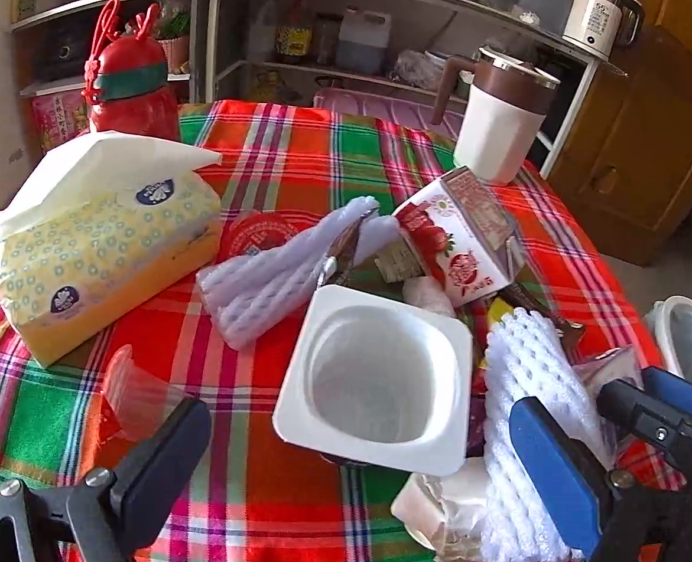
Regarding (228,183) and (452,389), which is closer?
(452,389)

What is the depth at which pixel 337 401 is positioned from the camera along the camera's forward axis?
117 mm

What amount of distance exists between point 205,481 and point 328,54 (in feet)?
3.983

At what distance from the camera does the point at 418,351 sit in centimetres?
13.3

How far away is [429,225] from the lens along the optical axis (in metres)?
0.210

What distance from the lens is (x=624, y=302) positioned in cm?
26.6

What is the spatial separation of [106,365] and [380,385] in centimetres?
14.0

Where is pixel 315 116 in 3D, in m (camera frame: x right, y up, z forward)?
(-0.035, 0.186, 0.379)

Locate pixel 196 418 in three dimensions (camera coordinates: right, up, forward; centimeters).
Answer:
(-4.4, -3.9, 9.4)

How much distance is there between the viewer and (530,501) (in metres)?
0.090

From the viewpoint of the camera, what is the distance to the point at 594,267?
0.967 feet

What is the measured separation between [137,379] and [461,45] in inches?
54.65

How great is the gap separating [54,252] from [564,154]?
133.3 cm

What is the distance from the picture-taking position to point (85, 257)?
0.463 feet

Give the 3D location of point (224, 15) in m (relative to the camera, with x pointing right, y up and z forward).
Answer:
(-0.326, 0.702, 0.732)

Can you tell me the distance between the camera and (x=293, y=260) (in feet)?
0.582

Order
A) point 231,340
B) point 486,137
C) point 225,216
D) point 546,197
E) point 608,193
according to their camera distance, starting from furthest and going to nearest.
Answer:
point 608,193 > point 546,197 > point 486,137 > point 225,216 > point 231,340

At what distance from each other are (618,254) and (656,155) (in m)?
0.500

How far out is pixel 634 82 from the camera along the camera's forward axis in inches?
30.61

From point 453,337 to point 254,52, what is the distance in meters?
1.183

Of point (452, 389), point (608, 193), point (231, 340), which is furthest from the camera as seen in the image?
point (608, 193)

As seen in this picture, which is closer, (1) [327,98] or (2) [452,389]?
(2) [452,389]
